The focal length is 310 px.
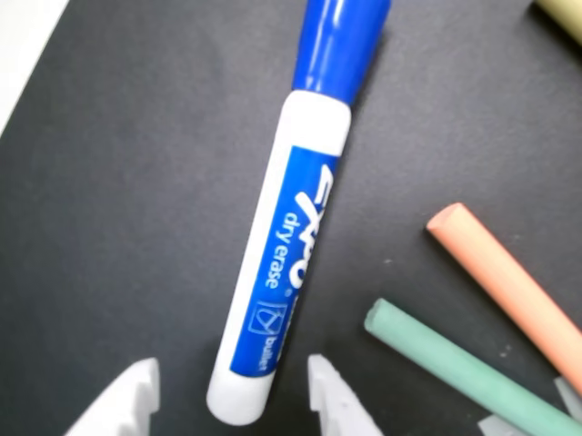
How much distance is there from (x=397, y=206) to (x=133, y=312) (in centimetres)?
9.5

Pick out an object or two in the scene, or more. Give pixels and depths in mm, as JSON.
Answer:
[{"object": "green stick", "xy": [454, 368], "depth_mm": 77}, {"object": "orange stick", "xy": [510, 282], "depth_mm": 71}]

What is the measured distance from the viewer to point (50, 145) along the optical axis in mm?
106

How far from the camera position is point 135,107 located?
0.312ft

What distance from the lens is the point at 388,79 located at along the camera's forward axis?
0.249 ft

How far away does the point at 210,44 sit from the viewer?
0.09 m

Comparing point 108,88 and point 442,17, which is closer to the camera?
point 442,17

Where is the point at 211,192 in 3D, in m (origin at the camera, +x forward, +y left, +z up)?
(0.094, 0.023, 0.009)

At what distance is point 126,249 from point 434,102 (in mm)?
102

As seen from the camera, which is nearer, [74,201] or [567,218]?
[567,218]

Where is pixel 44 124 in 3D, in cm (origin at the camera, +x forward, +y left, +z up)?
(10.5, 8.2, 3.3)

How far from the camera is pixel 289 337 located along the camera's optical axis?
0.10m

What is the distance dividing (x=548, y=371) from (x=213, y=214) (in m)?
0.10

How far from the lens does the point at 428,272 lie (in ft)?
0.27

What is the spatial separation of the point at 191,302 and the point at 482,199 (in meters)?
0.09

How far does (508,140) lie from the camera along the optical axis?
7.2 cm

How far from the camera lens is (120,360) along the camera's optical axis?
0.12 meters

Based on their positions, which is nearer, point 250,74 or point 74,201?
point 250,74
